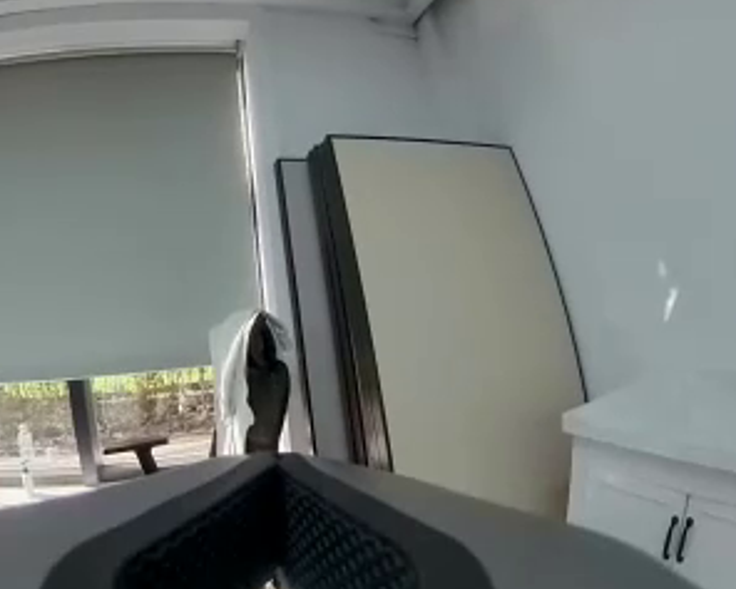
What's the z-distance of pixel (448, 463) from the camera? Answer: 3.9 ft
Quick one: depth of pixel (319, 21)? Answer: 5.8 ft
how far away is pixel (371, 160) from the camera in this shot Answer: 4.5 ft
